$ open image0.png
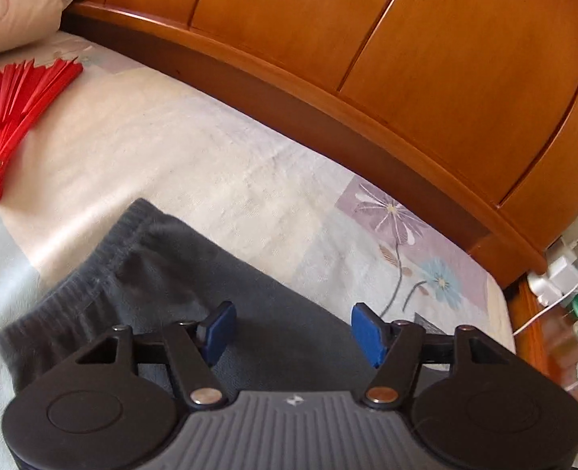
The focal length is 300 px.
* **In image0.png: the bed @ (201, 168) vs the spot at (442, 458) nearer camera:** the spot at (442, 458)
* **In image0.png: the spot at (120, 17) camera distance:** 35.6 cm
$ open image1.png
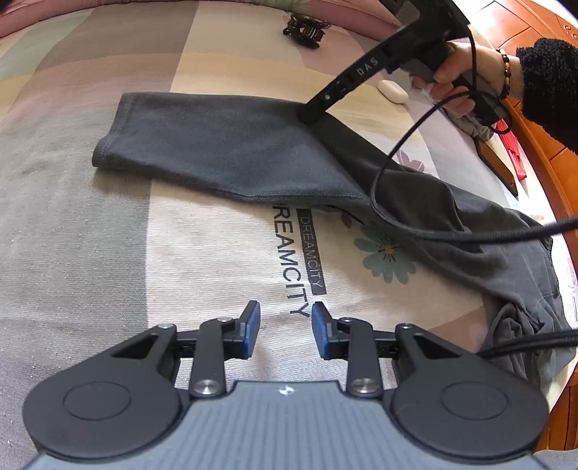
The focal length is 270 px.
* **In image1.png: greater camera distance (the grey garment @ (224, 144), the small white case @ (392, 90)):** the small white case
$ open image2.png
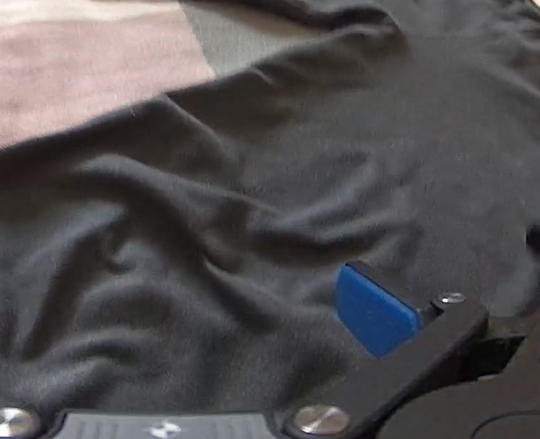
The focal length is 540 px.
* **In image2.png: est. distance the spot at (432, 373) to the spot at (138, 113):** 18.7 cm
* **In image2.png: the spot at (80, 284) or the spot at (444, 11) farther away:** the spot at (444, 11)
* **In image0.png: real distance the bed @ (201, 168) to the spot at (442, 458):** 27.6 cm
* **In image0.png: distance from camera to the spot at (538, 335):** 28.7 cm
